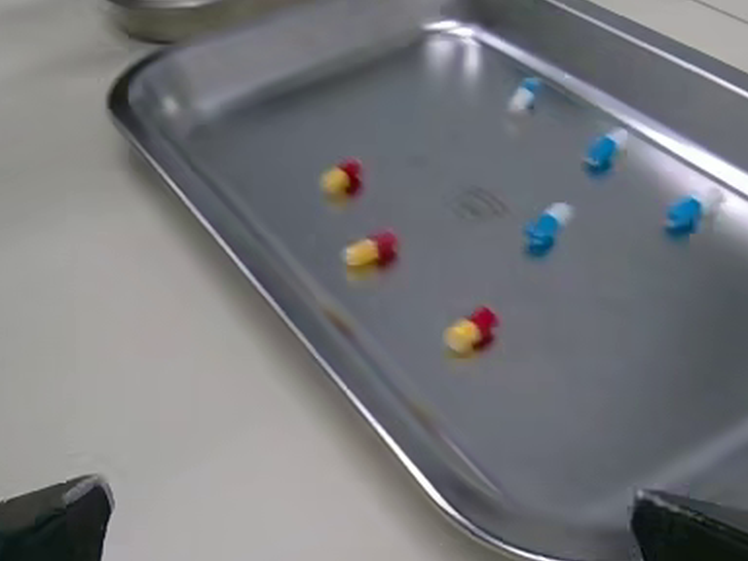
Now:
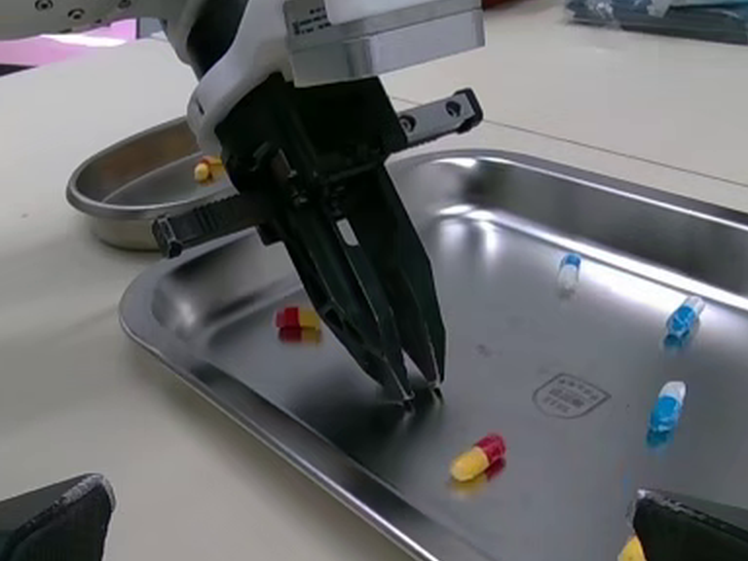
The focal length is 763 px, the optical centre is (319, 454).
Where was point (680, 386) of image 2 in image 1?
[565, 207]
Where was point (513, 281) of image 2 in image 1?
[478, 101]
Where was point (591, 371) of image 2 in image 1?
[504, 189]
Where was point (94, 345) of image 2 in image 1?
[98, 129]
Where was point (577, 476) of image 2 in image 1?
[452, 274]
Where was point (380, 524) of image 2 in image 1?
[258, 287]
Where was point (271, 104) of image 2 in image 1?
out of view
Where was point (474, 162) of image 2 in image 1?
out of view
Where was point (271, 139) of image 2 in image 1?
out of view
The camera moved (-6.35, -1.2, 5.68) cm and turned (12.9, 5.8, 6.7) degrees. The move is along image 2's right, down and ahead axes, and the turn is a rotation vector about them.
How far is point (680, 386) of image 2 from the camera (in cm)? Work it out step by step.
In image 1: (565, 207)
Lens distortion: small
Without the rotation = (565, 207) rotated by (-12.9, -5.8, -6.7) degrees = (454, 370)
Shift in x = 454 − 680 = -226 px
Pixels from centre = 454 − 319 = 135 px
Depth = (focal length × move right − pixels from centre × move ahead) ÷ shift = (763 × (-6.35) − 135 × 5.68) ÷ (-226) = (-4845.05 − 766.8) ÷ (-226) = -5611.85 ÷ (-226) = 24.8 cm
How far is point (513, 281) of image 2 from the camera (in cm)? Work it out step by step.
In image 1: (478, 101)
Lens distortion: small
Without the rotation = (478, 101) rotated by (-12.9, -5.8, -6.7) degrees = (361, 286)
Shift in x = 361 − 513 = -152 px
Pixels from centre = 361 − 319 = 42 px
Depth = (focal length × move right − pixels from centre × move ahead) ÷ shift = (763 × (-6.35) − 42 × 5.68) ÷ (-152) = (-4845.05 − 238.56) ÷ (-152) = -5083.61 ÷ (-152) = 33.4 cm
